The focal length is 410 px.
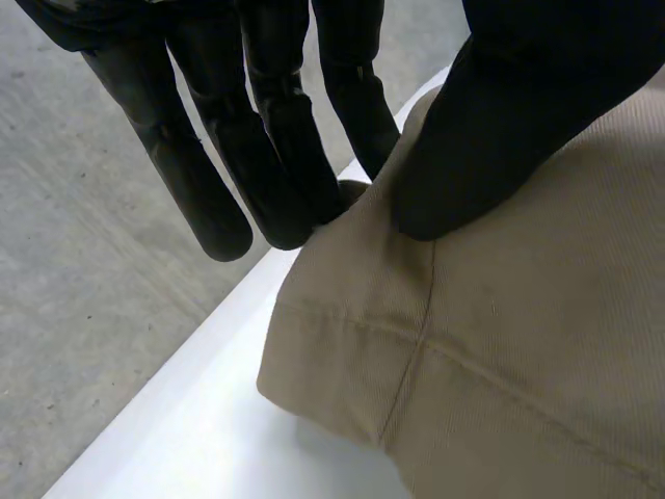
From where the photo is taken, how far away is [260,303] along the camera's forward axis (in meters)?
0.40

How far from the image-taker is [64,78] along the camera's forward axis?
44.3cm

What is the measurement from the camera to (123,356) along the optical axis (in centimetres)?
41.6

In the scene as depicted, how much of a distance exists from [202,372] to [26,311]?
0.18 meters

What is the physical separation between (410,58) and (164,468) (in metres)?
0.83

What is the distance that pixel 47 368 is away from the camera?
0.38 meters

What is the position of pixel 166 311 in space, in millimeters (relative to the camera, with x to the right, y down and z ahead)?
(-185, 65, 451)

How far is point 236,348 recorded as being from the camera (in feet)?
1.14

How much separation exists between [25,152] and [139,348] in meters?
0.23

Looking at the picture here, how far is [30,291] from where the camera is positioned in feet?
1.26

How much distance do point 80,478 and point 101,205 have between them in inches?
10.32

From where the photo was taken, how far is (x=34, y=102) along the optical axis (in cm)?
42.1

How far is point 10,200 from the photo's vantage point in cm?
39.1

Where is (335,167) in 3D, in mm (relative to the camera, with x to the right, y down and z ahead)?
(2, -134, 644)

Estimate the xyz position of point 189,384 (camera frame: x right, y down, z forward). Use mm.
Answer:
(-124, 113, 349)

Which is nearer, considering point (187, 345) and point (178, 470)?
point (178, 470)

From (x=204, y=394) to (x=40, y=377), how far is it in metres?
0.18

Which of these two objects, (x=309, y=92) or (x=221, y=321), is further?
(x=309, y=92)

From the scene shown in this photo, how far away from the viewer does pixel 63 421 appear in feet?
1.23

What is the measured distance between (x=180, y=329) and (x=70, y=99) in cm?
27.9

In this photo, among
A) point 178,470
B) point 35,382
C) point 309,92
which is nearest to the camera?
point 178,470

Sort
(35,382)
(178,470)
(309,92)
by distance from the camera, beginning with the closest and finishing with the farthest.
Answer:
(178,470), (35,382), (309,92)

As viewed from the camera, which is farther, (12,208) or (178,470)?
(12,208)
